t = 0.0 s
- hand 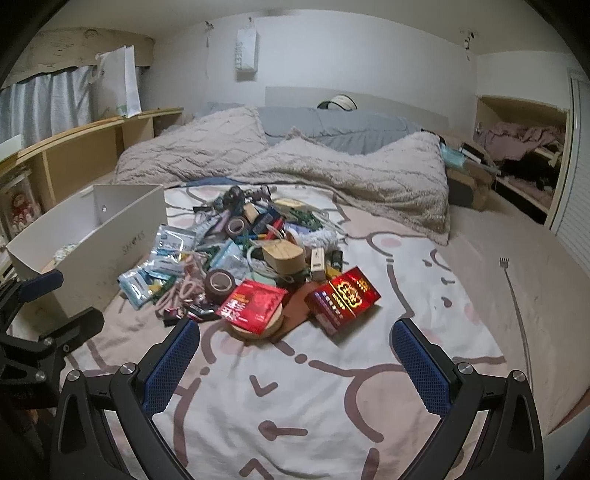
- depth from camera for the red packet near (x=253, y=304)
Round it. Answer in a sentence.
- The distance between the lens and the red packet near (x=253, y=304) is 26 cm.
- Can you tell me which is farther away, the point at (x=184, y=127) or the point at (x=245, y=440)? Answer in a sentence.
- Between the point at (x=184, y=127) and the point at (x=245, y=440), the object deeper in the scene is the point at (x=184, y=127).
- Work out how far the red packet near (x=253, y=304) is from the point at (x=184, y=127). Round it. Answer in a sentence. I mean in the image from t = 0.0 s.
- As the crow flies, the red packet near (x=253, y=304) to the point at (x=184, y=127) is 93 cm.
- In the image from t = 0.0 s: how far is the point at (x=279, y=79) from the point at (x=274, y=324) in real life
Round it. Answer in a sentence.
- The straight-line distance between the point at (x=274, y=324) and the point at (x=279, y=79) is 135 cm.
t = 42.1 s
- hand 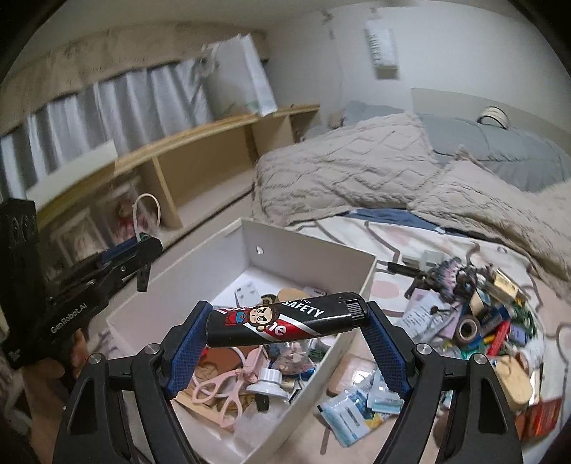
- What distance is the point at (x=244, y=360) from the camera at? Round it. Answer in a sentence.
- The point at (x=244, y=360) lies at roughly 26 cm from the camera.
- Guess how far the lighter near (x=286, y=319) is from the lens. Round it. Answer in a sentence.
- The picture puts the lighter near (x=286, y=319) at a depth of 10 cm.
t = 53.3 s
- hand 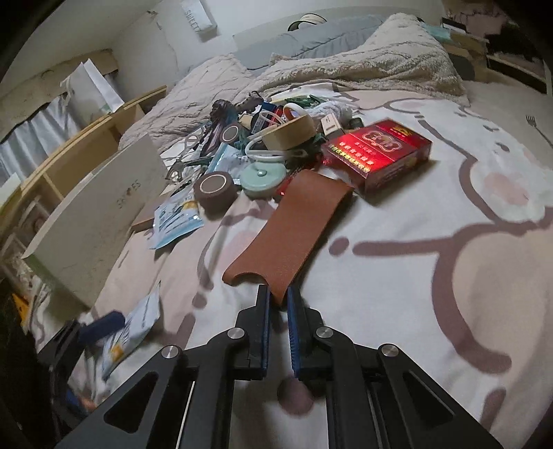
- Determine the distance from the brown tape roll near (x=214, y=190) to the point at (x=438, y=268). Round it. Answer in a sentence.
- In the real scene, the brown tape roll near (x=214, y=190) and the point at (x=438, y=268) are separated by 20 cm, point to point.
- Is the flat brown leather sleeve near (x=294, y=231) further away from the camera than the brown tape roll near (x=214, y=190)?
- No.
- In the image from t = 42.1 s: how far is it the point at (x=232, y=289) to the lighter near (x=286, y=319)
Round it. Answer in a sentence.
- Measured point to point, the point at (x=232, y=289) and the lighter near (x=286, y=319) are 34 cm apart.
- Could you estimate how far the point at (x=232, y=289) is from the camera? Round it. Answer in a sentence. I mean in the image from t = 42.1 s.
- The point at (x=232, y=289) lies at roughly 42 cm from the camera.
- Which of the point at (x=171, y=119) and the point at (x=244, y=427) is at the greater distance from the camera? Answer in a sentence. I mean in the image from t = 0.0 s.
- Given the point at (x=171, y=119) and the point at (x=244, y=427), the farther one from the lens is the point at (x=171, y=119).
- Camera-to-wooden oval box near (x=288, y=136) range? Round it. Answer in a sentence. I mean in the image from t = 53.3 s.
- The estimated depth of the wooden oval box near (x=288, y=136) from the camera is 19 cm.
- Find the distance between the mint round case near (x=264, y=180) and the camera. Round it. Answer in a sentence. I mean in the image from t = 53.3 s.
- From where the picture was taken, the mint round case near (x=264, y=180) is about 21 cm away.
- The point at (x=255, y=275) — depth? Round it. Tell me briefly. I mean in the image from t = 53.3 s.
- The point at (x=255, y=275) sits 13 cm from the camera.
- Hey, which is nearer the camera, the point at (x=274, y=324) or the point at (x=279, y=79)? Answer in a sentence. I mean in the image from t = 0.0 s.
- From the camera's viewpoint, the closer of the point at (x=274, y=324) and the point at (x=279, y=79) is the point at (x=274, y=324).
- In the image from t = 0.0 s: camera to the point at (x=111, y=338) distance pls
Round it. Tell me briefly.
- The point at (x=111, y=338) is at a depth of 21 cm.
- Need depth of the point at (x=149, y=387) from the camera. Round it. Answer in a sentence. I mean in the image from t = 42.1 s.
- The distance between the lens and the point at (x=149, y=387) is 5 cm.
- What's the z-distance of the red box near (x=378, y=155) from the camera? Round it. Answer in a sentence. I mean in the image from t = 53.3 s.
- The distance between the lens and the red box near (x=378, y=155) is 14 cm.
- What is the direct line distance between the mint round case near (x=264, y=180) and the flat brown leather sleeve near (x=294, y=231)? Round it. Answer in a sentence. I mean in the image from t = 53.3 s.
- The direct distance between the mint round case near (x=264, y=180) and the flat brown leather sleeve near (x=294, y=231) works out to 9 cm.
